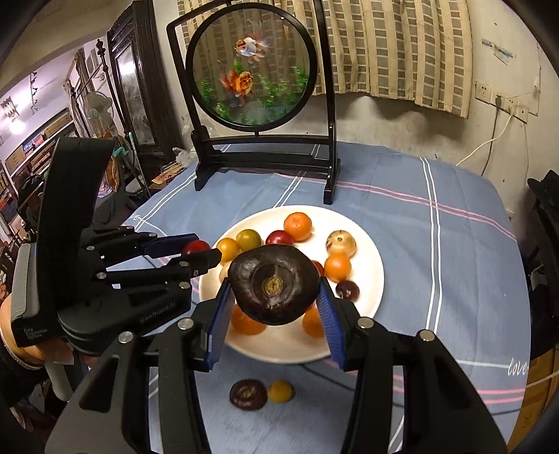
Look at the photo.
the spot at column 289, row 364 z distance from camera (mm)	220
small yellow fruit pixel	column 280, row 392
distance between the spot at column 437, row 134 and the spot at column 197, row 51 (mm)	1007
depth at the dark purple fruit at pixel column 274, row 284 (mm)	106
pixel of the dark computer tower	No dark computer tower in view
